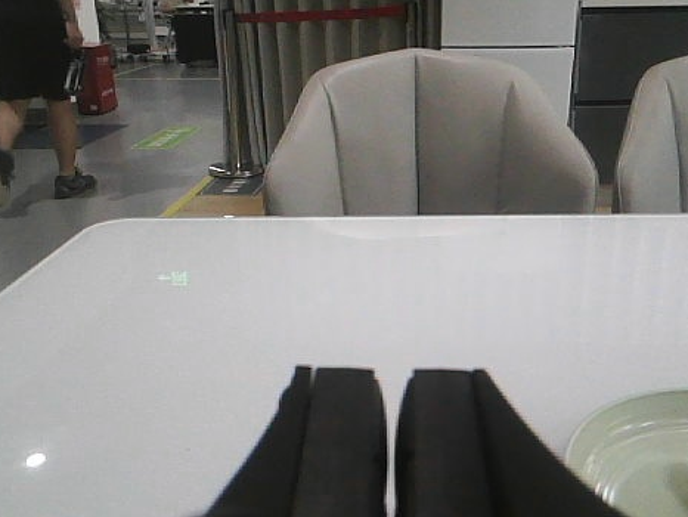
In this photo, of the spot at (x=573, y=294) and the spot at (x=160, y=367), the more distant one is the spot at (x=573, y=294).
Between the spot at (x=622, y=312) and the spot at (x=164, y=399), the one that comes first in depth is the spot at (x=164, y=399).
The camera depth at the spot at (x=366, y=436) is 94 mm.
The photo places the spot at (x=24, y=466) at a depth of 446 mm.
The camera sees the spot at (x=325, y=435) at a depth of 94 mm.
